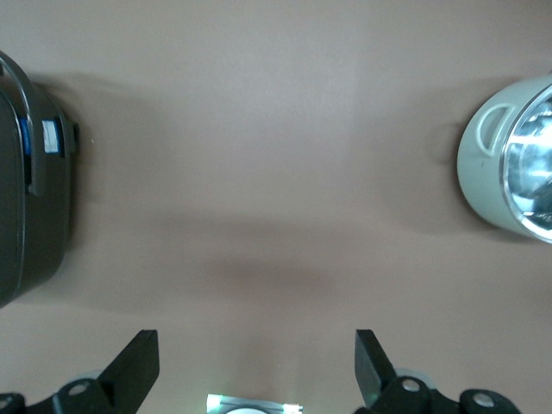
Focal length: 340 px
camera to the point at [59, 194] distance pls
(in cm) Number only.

52.1

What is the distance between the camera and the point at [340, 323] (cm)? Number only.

63.4

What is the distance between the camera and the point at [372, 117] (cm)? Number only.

56.2

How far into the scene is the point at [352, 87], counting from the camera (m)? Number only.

0.553

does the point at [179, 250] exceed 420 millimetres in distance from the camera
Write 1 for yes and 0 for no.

1

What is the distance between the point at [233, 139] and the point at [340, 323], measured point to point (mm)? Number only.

393

